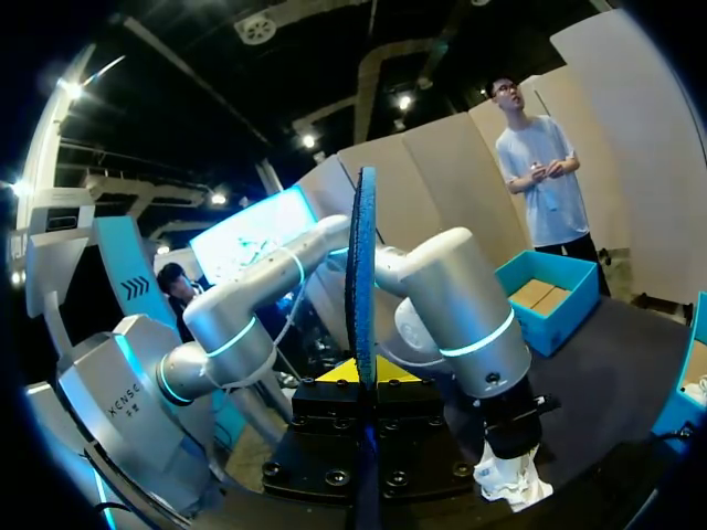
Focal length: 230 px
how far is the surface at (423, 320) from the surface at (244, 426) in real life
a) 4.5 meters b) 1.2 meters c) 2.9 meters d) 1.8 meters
c

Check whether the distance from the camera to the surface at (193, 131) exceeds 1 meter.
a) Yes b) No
a

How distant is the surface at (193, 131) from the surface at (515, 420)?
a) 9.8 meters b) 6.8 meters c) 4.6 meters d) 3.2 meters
c

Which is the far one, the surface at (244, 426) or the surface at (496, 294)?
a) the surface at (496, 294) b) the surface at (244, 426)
b

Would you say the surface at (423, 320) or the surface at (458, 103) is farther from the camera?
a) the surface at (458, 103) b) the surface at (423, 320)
a

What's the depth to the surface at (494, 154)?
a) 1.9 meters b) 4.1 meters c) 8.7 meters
a

